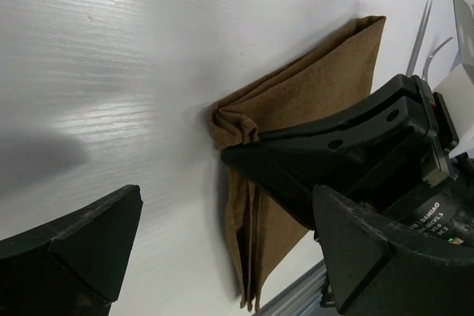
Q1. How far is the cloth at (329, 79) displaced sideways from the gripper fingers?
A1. right by 8.9 cm

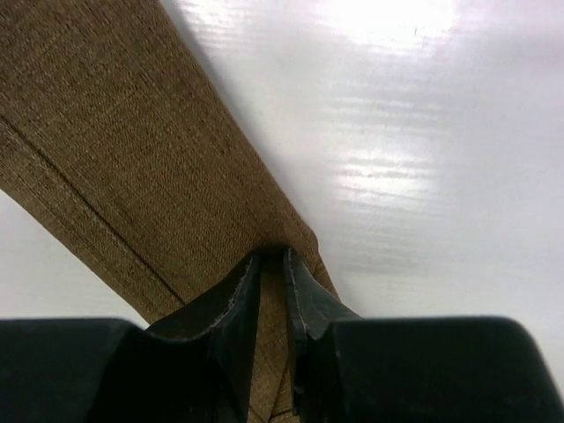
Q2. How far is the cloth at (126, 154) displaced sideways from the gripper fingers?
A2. left by 5.6 cm

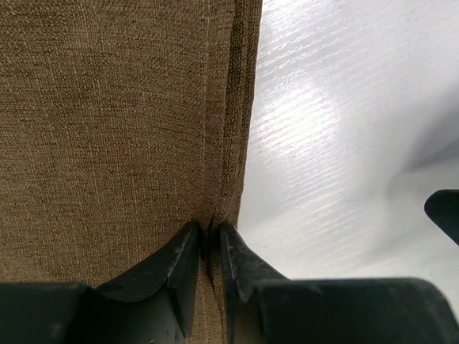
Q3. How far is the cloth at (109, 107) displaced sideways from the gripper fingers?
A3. left by 3.6 cm

